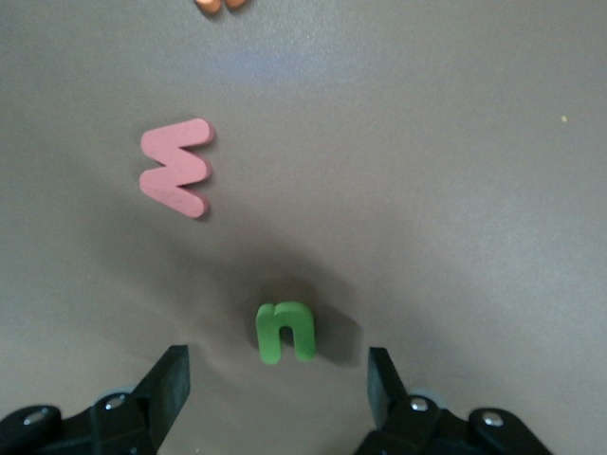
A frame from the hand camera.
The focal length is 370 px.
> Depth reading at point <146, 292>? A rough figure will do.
Roughly 0.15 m.
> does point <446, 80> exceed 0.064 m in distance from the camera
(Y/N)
Y.
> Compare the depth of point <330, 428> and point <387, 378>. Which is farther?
Point <330, 428>.
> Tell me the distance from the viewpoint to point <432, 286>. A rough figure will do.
Roughly 0.16 m.
